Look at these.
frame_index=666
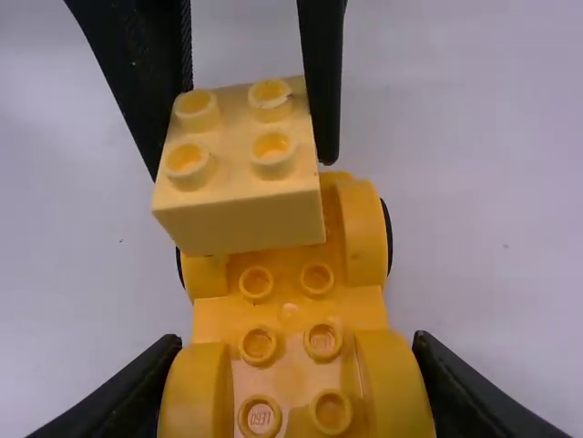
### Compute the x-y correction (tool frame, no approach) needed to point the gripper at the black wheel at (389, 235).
2.7 centimeters to the right, 2.5 centimeters up

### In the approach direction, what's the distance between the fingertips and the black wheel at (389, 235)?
approximately 2.1 centimeters

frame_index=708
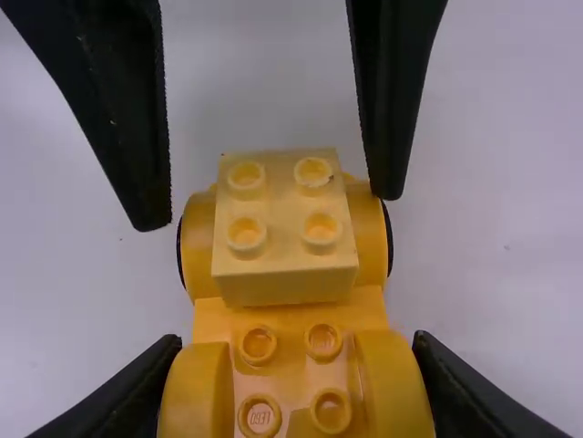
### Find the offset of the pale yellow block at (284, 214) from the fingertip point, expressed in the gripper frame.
0.3 centimeters to the left, 3.8 centimeters up, 0.7 centimeters forward

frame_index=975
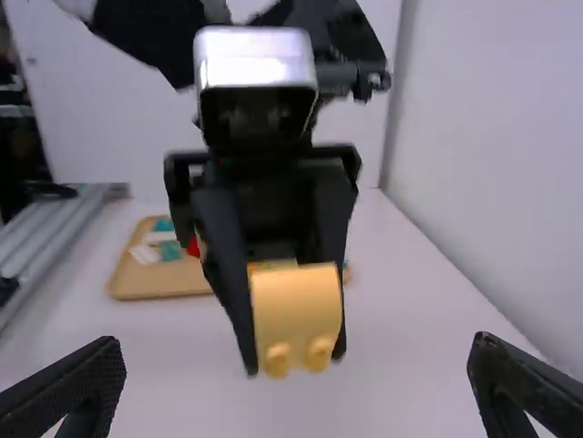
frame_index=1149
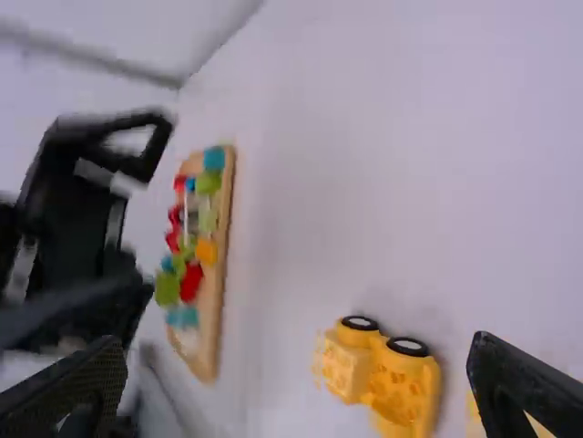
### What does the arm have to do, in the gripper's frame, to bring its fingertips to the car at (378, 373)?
5.8 centimeters to the right, 12.9 centimeters down, 10.7 centimeters forward

